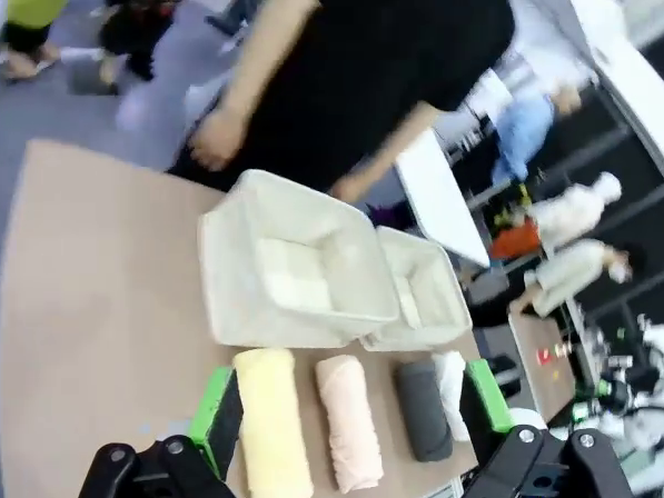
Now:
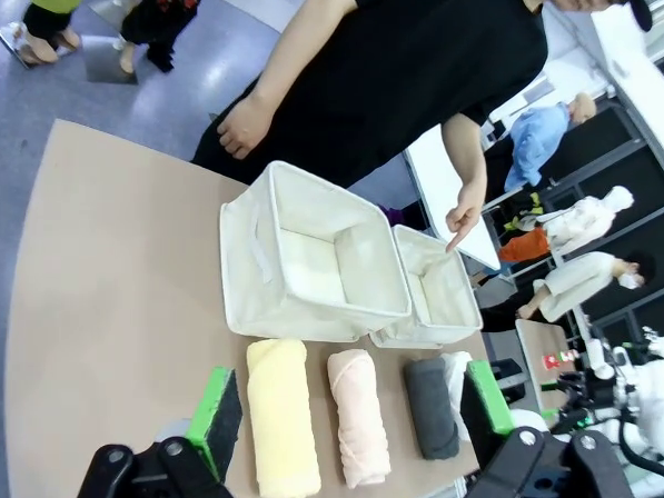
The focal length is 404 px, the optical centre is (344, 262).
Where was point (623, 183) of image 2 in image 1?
[610, 169]
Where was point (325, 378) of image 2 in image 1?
[314, 385]
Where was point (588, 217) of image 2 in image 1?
[578, 207]
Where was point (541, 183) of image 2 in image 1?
[528, 175]
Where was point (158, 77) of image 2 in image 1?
[139, 86]
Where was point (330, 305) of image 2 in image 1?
[316, 312]
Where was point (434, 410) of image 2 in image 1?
[426, 411]
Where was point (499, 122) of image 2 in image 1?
[486, 116]
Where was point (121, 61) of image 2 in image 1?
[101, 72]
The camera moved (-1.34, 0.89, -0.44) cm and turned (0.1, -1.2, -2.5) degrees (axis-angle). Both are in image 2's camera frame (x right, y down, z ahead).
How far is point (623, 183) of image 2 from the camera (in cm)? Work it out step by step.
Match in image 1: (610, 169)
Lens distortion: too large to triangulate
Depth by eye ~ 389.4 cm
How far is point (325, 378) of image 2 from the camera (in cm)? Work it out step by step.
Match in image 1: (314, 385)
Lens distortion: small
With the camera's turn undone = (314, 385) rotated by (-0.1, 1.2, 2.5) degrees = (317, 384)
Parallax in x = 317 - 325 = -8 px, too small to triangulate
Depth by eye ~ 63.7 cm
